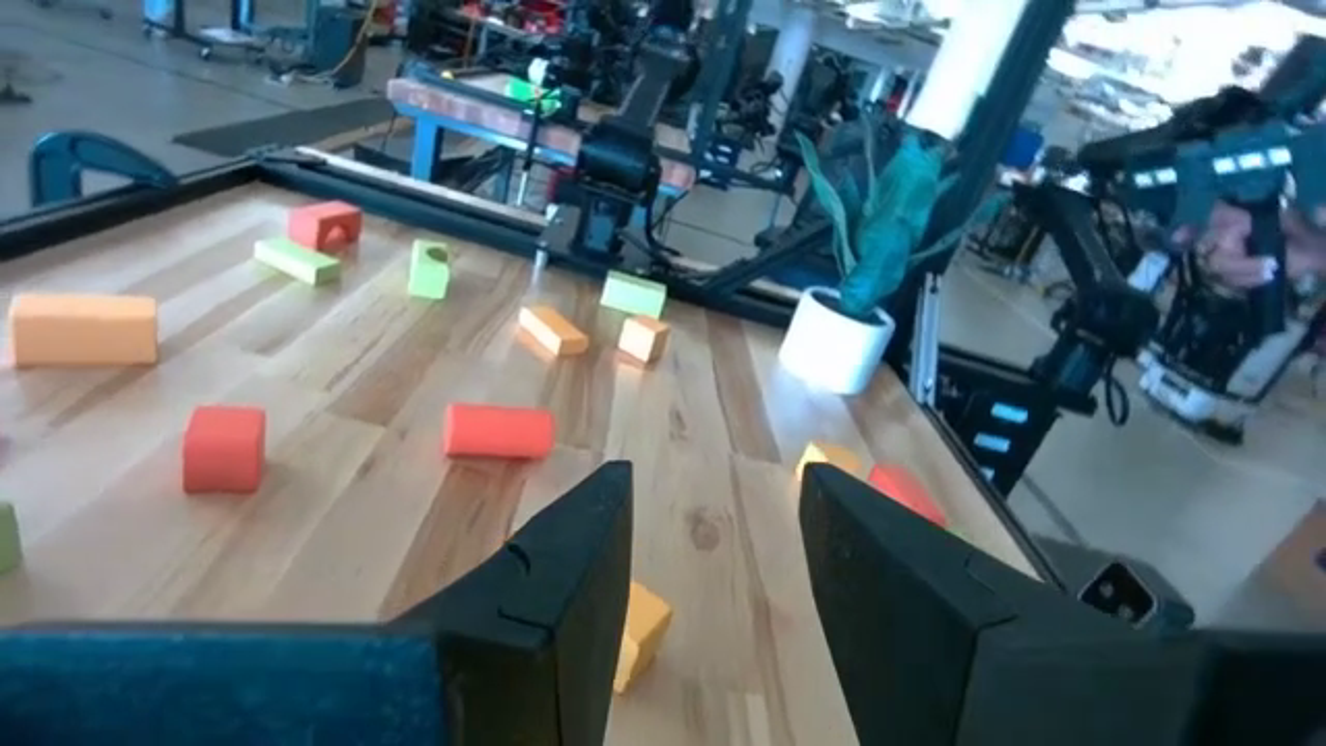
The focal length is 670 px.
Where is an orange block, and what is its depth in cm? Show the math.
Pixel: (71, 330)
Edge pixels: (82, 295), (82, 365)
Size in the image = 365 - 295 = 70 px
Physical size ≈ 3.9 cm
Depth = focal length * physical size / size in the image = 670 * 3.9 / 70 = 37.3 cm
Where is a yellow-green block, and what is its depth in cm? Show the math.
Pixel: (632, 293)
Edge pixels: (603, 286), (663, 304)
Size in the image = sqrt((663 - 603)^2 + (304 - 286)^2) = 63 px
Physical size ≈ 6.3 cm
Depth = focal length * physical size / size in the image = 670 * 6.3 / 63 = 67.0 cm
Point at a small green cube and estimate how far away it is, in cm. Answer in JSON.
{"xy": [429, 270], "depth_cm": 57.9}
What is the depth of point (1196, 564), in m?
2.577
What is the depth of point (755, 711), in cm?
30.0
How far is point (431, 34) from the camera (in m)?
4.669
